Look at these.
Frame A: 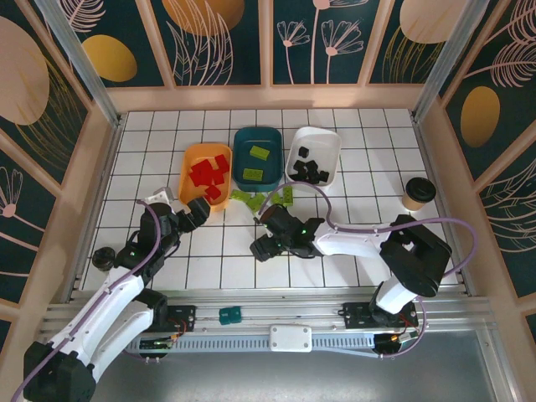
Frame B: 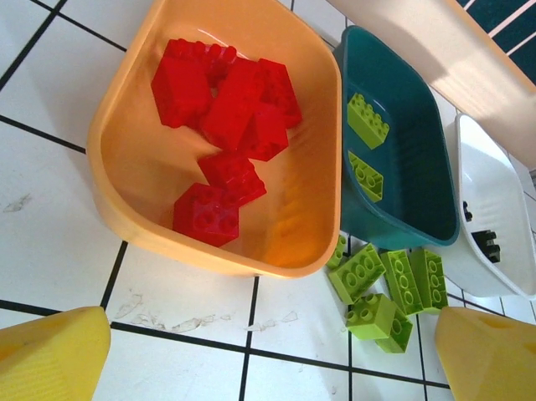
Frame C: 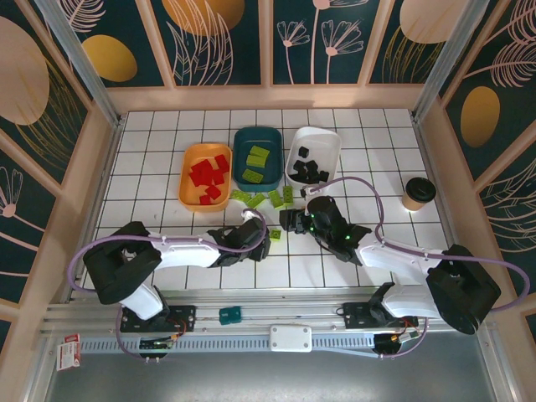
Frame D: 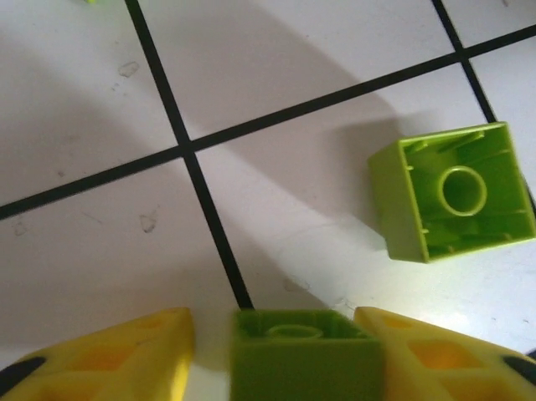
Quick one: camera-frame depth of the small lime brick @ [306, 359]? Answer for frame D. 0.067 m
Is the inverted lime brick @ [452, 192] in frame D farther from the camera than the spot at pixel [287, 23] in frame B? no
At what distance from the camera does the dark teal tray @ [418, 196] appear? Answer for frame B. 0.379 m
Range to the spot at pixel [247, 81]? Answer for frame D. 0.105 m
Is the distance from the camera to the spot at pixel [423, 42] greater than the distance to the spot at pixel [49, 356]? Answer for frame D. yes
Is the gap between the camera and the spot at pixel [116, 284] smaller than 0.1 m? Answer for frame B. no
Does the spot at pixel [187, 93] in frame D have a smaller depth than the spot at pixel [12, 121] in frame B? yes
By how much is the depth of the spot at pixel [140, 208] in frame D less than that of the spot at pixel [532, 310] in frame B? 0.414 m
